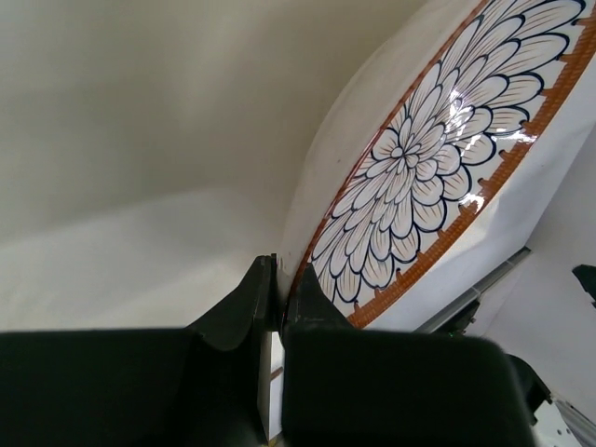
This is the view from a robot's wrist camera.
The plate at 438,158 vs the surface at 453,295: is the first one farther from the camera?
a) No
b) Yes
a
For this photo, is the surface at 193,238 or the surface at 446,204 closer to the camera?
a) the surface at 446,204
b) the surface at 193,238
b
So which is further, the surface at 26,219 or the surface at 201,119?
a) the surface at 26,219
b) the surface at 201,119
b
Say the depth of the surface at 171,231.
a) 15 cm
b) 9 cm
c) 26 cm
a
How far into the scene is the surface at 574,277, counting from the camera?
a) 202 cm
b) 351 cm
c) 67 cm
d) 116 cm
c
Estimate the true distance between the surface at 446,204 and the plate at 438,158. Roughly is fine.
3 cm.
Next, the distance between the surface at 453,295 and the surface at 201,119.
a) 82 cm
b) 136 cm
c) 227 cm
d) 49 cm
d
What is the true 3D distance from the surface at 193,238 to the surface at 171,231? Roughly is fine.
1 cm.
